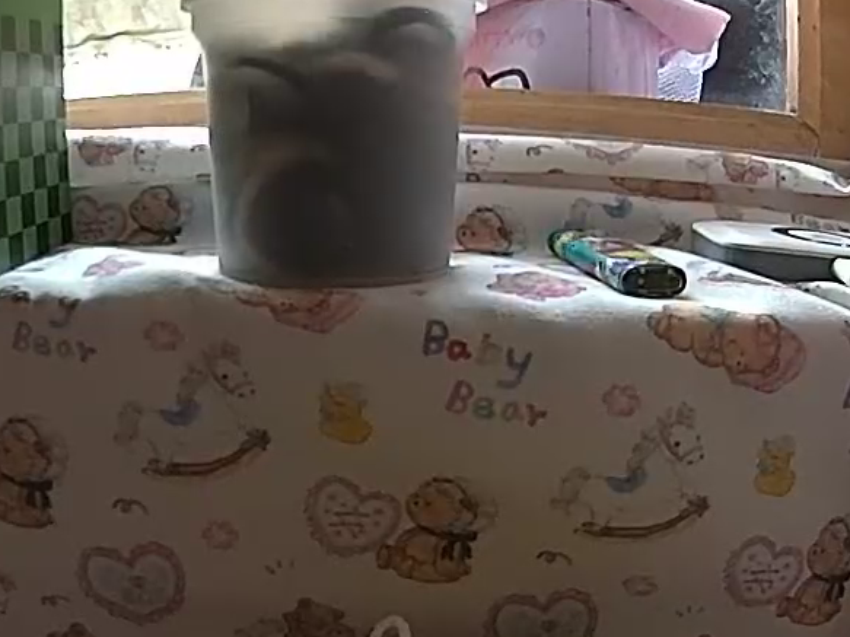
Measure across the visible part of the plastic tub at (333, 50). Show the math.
True size ≈ 7.6 cm
Opposite edges: (209, 116), (458, 108)
Size in pixels = √((458 - 209)² + (116 - 108)²) = 249 px
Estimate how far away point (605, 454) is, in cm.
24.6
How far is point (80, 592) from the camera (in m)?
0.28
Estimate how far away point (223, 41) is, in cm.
25.0
